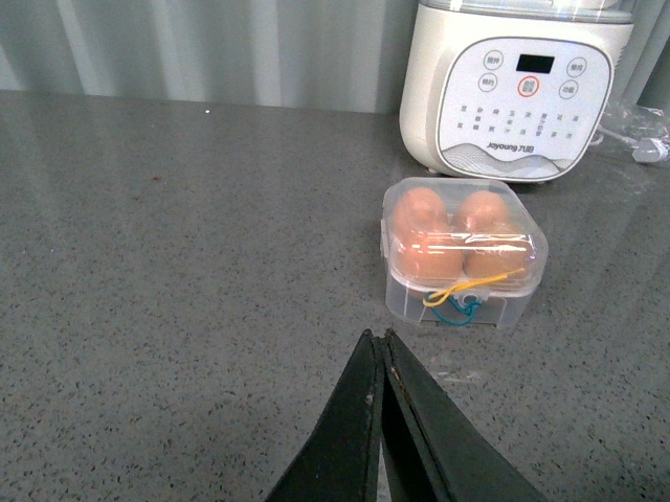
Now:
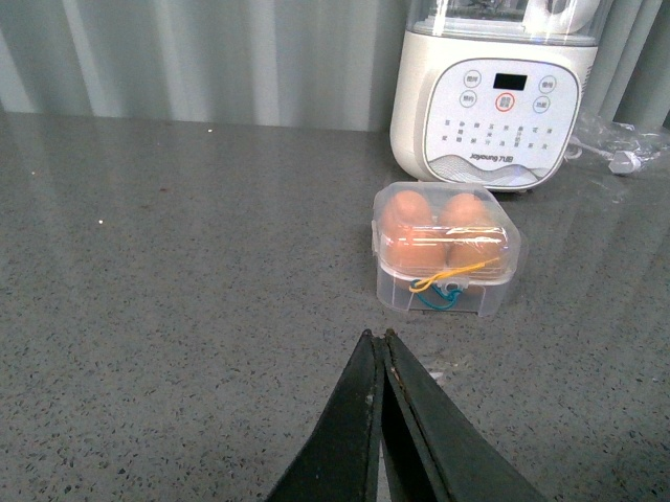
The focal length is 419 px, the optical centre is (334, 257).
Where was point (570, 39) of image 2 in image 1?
[603, 15]
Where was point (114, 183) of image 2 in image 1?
[104, 171]
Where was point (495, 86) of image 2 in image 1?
[518, 68]
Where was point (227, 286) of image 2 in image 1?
[223, 291]
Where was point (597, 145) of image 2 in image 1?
[620, 131]
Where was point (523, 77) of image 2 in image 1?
[550, 59]
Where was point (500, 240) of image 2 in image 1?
[526, 248]
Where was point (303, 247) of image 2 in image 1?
[305, 246]
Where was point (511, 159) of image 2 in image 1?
[532, 149]
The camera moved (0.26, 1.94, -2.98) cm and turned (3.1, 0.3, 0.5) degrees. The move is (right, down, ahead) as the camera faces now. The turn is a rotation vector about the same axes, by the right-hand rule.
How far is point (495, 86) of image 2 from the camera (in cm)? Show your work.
In image 1: (518, 68)
Lens distortion: small
Without the rotation = (518, 68) rotated by (-3.1, -0.3, -0.5) degrees = (510, 94)
Disparity in x = 510 - 495 = 15 px
Pixels from centre = 510 - 334 = 176 px
Depth = (focal length * move right - pixels from centre * move ahead) / disparity = (419 * 0.26 - 176 * (-2.98)) / 15 = (108.94 - (-524.48)) / 15 = 633.42 / 15 = 42.2 cm
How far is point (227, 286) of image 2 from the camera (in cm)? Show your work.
In image 1: (223, 291)
Lens distortion: small
Without the rotation = (223, 291) rotated by (-3.1, -0.3, -0.5) degrees = (220, 315)
Disparity in y = 315 - 286 = 29 px
Pixels from centre = 315 - 257 = 58 px
Depth = (focal length * move down - pixels from centre * move ahead) / disparity = (419 * 1.94 - 58 * (-2.98)) / 29 = (812.86 - (-172.84)) / 29 = 985.7 / 29 = 34.0 cm
